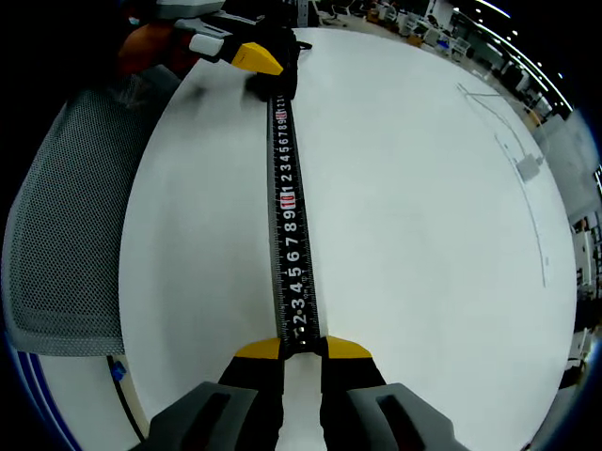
i need the depth for point <366, 323>
(in cm) No need to be exact. Number only. Answer: 13
Which one's nearer, point <248, 389> or point <327, 178>? Answer: point <248, 389>
From the camera's point of view, is point <383, 270> or point <417, 120> farther away? Answer: point <417, 120>
Find the distance between point <385, 280> and the camera. (in cm) No need to be exact. Number only. Answer: 14
Distance of point <187, 289> from camera < 6 cm? Return a boolean. Answer: false
Distance of point <248, 389> relative to point <385, 280> in cm? No need to be exact. Number only. Answer: 12
From point <383, 270>, how far is point <417, 120> in cm? No need to be exact. Number only. Answer: 19
Point <327, 178> to point <366, 323>, how far in cm? No need to be exact. Number only. Answer: 11
